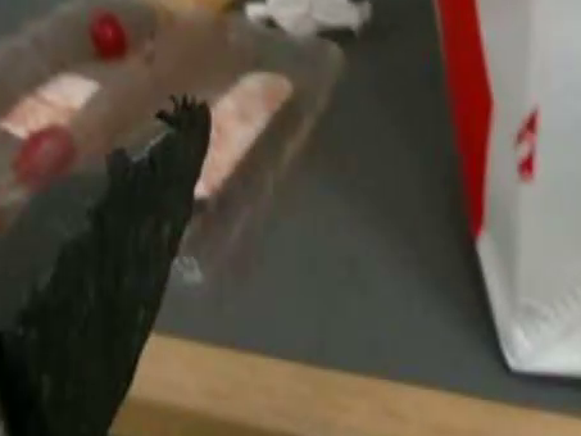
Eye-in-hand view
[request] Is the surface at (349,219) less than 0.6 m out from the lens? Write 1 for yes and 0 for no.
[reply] 1
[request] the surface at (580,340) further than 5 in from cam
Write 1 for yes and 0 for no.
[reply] 1
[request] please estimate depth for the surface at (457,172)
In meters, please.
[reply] 0.347 m
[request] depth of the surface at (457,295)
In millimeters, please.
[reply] 286 mm
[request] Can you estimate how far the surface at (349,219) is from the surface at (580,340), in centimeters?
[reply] 13.6 cm
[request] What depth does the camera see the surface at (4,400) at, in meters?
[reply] 0.086 m
